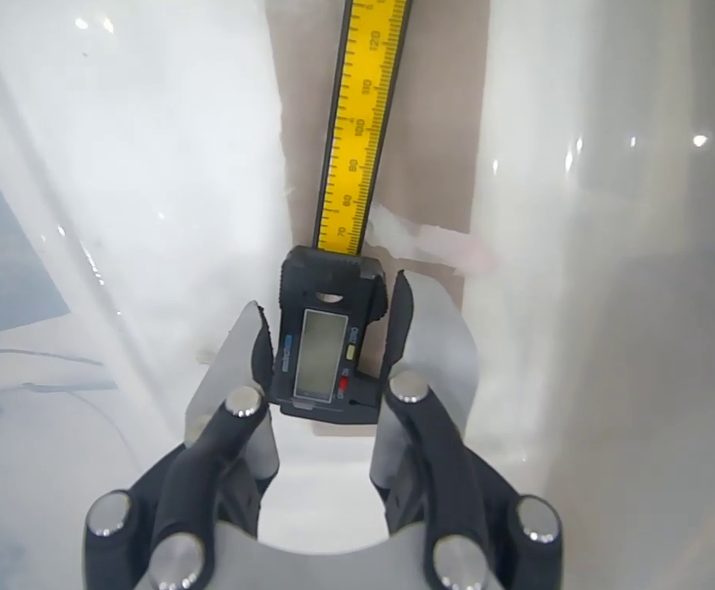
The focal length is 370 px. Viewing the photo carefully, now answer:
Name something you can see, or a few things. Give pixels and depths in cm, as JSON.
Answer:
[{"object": "digital caliper", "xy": [350, 173], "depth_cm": 10.8}]

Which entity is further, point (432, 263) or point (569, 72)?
point (432, 263)

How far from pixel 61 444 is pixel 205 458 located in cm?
18.5

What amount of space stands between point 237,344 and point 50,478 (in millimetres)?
210

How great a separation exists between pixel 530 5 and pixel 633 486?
0.142 m

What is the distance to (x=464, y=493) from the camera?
0.067 meters

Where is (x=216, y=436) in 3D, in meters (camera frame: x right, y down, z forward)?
(-0.029, 0.030, 0.074)

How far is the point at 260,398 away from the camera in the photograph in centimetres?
8.4

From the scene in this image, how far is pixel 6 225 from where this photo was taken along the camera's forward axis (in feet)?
0.410

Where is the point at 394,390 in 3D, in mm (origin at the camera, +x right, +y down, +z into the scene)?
(9, 22, 85)

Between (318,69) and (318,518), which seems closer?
(318,69)

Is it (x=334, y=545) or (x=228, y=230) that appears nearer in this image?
(x=228, y=230)

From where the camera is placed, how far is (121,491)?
66mm

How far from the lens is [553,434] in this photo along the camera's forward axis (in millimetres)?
164

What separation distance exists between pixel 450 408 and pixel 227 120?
4.04 inches

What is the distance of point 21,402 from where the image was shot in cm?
17.1

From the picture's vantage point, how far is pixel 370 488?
19.4 centimetres

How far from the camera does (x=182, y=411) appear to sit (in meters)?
0.170
